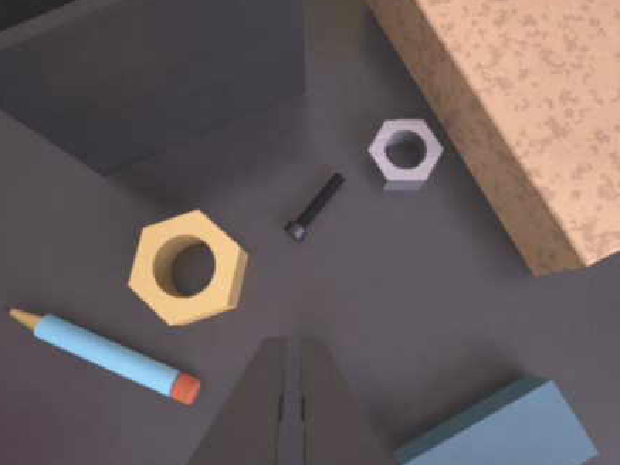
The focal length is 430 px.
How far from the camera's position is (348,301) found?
0.577 feet

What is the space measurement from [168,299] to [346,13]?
6.00 inches

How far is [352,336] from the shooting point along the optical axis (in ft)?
0.568

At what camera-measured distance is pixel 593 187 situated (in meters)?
0.148

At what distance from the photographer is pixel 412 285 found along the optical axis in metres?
0.177

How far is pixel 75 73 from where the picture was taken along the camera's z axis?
0.124 m

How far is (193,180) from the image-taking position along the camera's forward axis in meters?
0.187

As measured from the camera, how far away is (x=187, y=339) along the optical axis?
17.4cm

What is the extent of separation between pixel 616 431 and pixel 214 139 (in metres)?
0.197

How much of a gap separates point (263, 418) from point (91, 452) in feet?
0.408

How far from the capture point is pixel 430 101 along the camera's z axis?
189mm

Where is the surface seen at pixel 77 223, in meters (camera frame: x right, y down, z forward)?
(-0.102, -0.004, 0.184)

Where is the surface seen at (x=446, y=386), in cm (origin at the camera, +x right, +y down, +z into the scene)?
(5.3, 6.0, 16.9)

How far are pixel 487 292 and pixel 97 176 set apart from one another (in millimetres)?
175

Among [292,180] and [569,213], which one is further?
[292,180]
